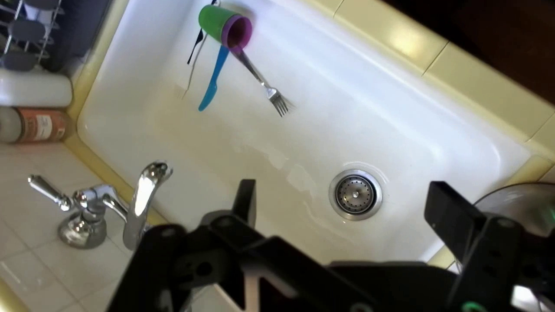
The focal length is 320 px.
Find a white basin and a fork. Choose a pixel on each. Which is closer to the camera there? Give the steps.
White basin: at (373, 122), depth: about 63.7 cm
Fork: at (274, 96), depth: about 70.2 cm
Comparison: 63.7 < 70.2
Closer: white basin
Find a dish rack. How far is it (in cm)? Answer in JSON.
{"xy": [20, 50], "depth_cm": 57.0}
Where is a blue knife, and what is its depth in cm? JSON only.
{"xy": [224, 51], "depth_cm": 73.4}
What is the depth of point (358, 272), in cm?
9.3
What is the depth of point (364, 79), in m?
0.61
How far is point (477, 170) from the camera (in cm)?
48.7
